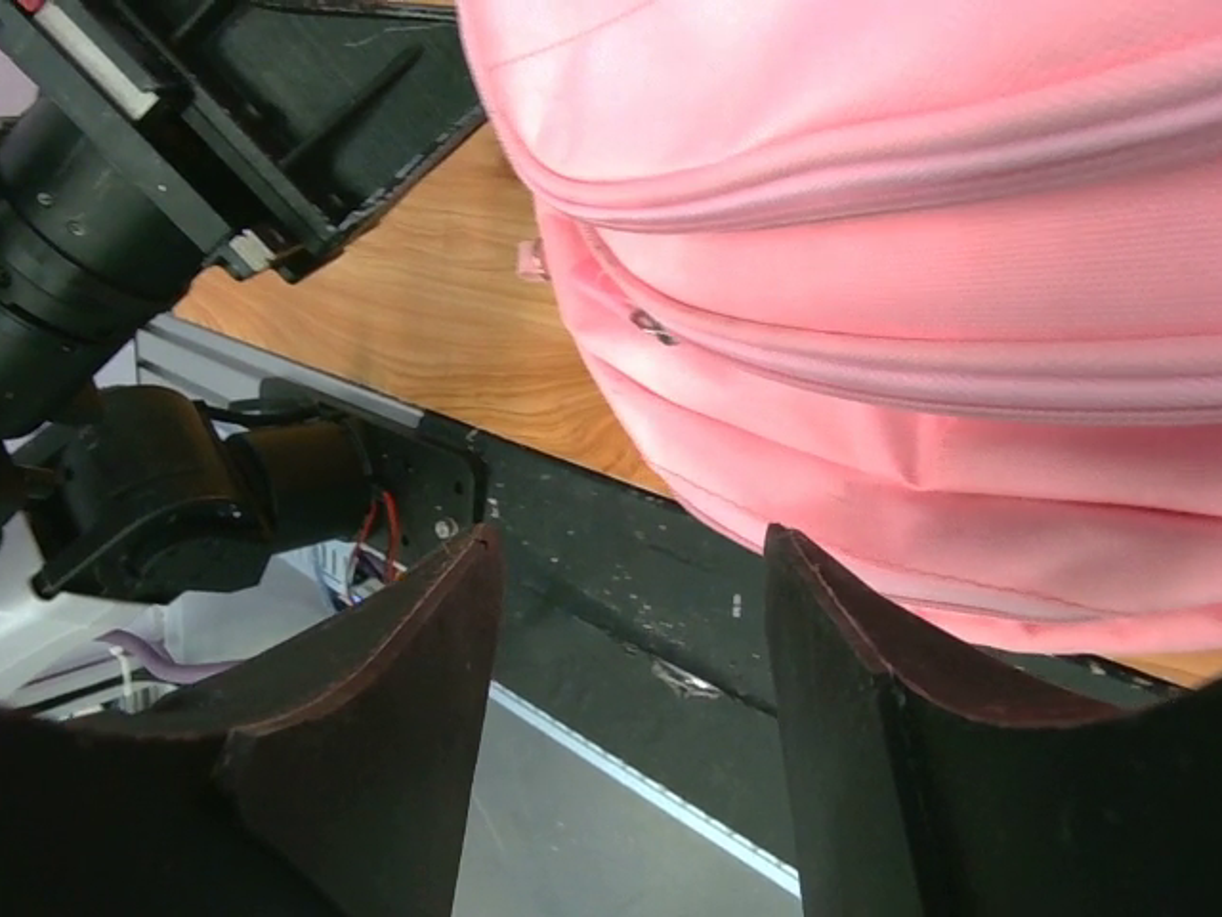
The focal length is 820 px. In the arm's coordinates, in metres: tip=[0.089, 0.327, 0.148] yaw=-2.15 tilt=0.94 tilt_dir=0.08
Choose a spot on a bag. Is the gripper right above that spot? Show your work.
Bag: at (995, 262)
Where the gripper would land: (772, 493)
Gap right in the picture ~ 0.057 m
Gap up in the picture ~ 0.050 m
Picture right, in the arm's axes = (cos(yaw), sin(yaw)) = (cos(-2.15), sin(-2.15)) = (-0.547, -0.837)
Picture up, in the arm's axes = (-sin(yaw), cos(yaw)) = (0.837, -0.547)
Move = gap right * picture right + gap up * picture up = 0.057 * (-0.547, -0.837) + 0.050 * (0.837, -0.547) = (0.011, -0.075) m
Target = tip + move = (0.089, 0.327) + (0.011, -0.075) = (0.100, 0.252) m
Distance to move = sqrt(0.011**2 + (-0.075)**2) = 0.076 m
Lined up (within 0.02 m)? 0.076 >= 0.02, so no
